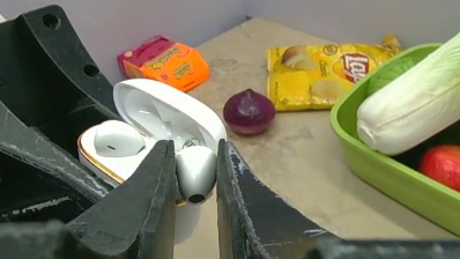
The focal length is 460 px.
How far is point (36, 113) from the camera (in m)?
0.208
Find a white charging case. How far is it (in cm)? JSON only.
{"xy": [157, 109], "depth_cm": 16.6}
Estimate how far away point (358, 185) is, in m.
0.571
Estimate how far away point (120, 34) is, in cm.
87.4
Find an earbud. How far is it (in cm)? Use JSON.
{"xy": [116, 138], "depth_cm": 16.1}
